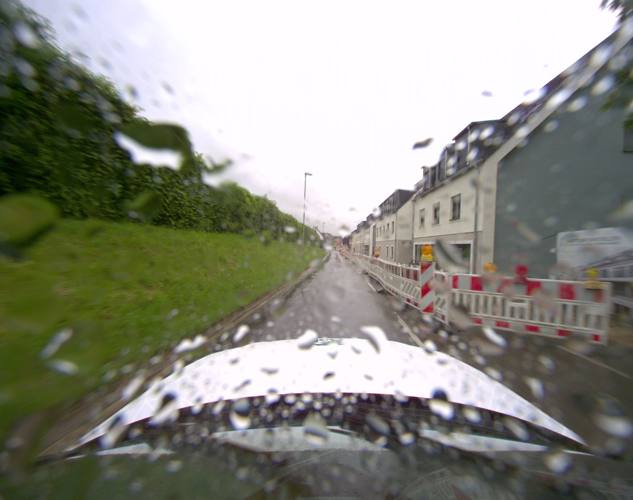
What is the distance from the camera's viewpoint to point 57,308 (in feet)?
9.67

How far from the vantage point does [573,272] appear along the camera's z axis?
18.9ft

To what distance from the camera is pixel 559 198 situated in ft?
35.1

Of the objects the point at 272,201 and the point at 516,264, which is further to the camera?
the point at 272,201

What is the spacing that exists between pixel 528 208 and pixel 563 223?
1.67 m

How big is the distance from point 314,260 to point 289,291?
1622 centimetres

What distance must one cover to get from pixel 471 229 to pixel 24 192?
14925 mm

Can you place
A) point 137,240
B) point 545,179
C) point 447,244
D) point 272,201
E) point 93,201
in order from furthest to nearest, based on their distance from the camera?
point 272,201 > point 447,244 > point 545,179 > point 93,201 > point 137,240

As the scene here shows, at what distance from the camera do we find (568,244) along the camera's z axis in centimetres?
595

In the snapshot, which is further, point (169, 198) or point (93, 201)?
point (169, 198)

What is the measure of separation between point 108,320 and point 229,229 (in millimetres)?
11462

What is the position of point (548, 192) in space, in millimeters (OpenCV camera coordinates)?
(10306, -2489, 10718)

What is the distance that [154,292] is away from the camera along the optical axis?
4.36 m

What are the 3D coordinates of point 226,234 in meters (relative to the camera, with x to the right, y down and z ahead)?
(-4.63, -0.69, 11.58)

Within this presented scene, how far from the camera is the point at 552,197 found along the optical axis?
10.7 metres

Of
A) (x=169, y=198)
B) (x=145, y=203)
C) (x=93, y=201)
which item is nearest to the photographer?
(x=93, y=201)

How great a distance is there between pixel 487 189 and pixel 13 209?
15.0 meters

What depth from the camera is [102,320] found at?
312 centimetres

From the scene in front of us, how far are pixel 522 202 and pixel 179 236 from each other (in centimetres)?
1401

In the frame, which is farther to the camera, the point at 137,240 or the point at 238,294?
the point at 238,294

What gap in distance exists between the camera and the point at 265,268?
1059 centimetres

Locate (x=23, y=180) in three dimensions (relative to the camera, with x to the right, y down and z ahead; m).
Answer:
(-6.13, -1.38, 4.88)

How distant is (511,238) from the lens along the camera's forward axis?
35.5 ft
